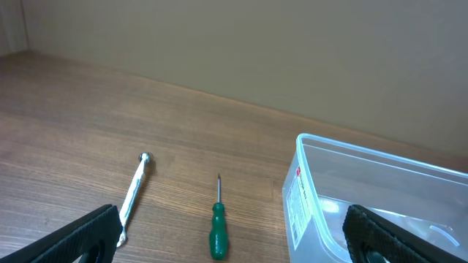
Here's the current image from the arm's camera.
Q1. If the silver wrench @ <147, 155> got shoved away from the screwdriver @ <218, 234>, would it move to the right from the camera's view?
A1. No.

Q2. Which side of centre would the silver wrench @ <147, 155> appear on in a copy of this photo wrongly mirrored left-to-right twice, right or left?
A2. Left.

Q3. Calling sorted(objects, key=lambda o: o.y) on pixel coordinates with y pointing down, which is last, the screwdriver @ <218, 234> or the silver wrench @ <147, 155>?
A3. The screwdriver.

